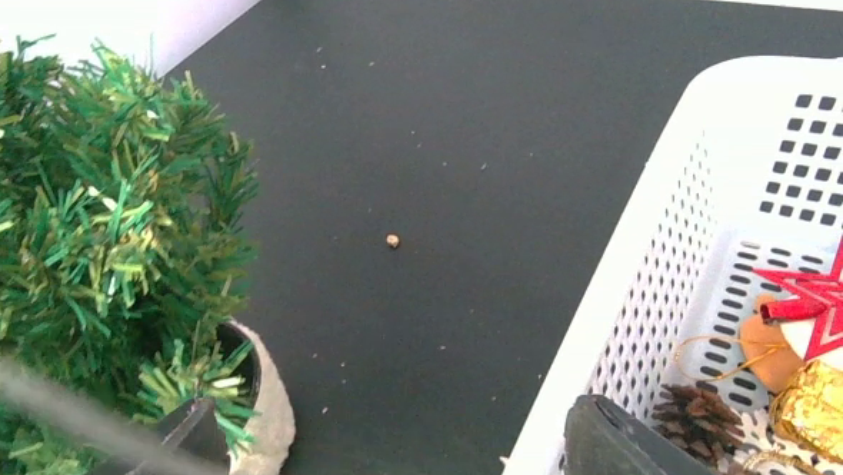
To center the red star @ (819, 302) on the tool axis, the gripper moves 21.9 cm to the right and 8.5 cm down.
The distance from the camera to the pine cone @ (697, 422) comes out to 25.3 cm.
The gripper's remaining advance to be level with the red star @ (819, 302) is 17.2 cm.
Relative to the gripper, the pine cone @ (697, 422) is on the right.
